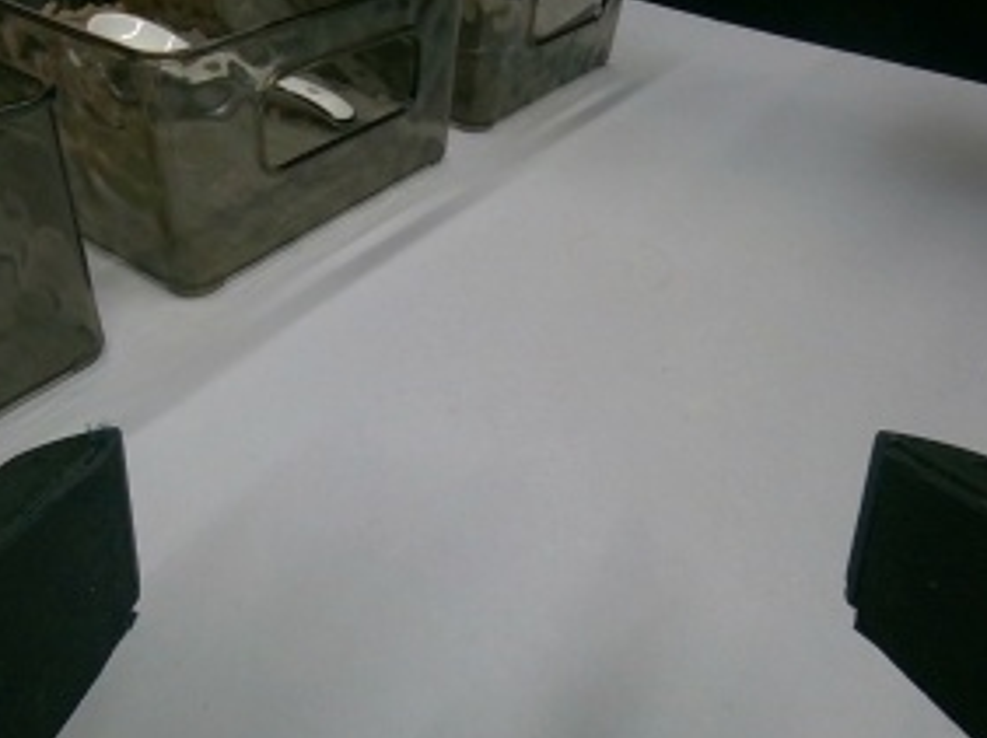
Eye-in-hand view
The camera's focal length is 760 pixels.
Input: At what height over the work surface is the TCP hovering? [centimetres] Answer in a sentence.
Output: The drop is 6.9 centimeters.
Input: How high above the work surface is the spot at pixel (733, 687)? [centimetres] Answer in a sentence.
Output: It's 0.0 centimeters up.
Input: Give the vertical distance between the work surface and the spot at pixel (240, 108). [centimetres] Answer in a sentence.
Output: Its height is 5.7 centimeters.
